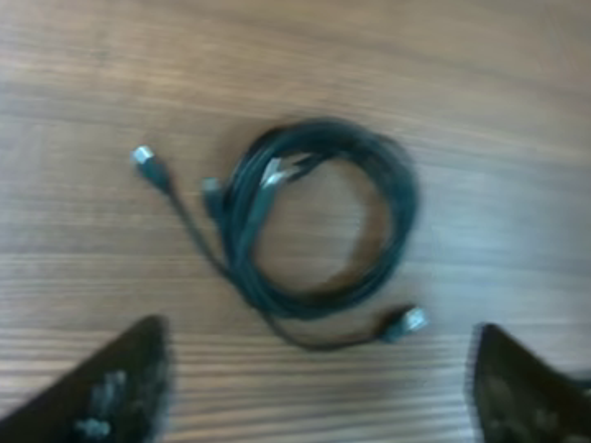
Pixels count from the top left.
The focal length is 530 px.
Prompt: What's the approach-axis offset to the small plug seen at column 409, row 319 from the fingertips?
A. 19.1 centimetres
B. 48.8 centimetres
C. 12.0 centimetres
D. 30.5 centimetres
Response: A

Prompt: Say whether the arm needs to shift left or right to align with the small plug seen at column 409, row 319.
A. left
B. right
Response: B

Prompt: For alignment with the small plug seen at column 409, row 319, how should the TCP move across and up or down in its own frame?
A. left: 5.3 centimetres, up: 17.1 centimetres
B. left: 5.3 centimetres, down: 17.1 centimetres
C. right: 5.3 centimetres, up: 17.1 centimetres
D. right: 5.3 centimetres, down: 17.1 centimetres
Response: D

